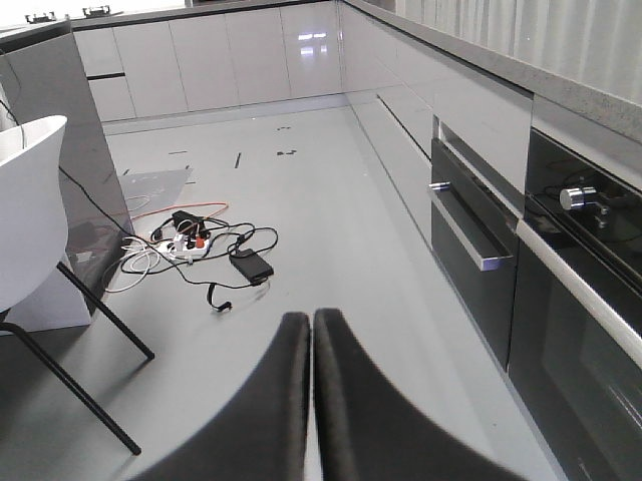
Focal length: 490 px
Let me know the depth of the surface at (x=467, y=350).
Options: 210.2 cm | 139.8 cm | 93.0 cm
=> 139.8 cm
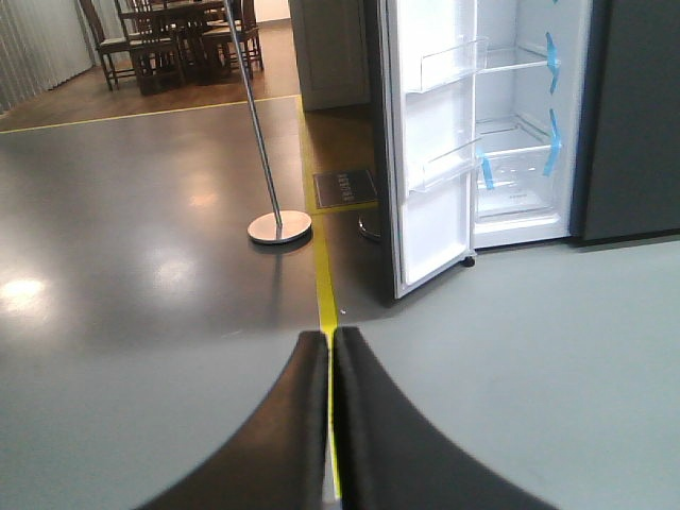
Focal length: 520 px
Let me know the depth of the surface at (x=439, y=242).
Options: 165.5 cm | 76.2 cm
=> 165.5 cm
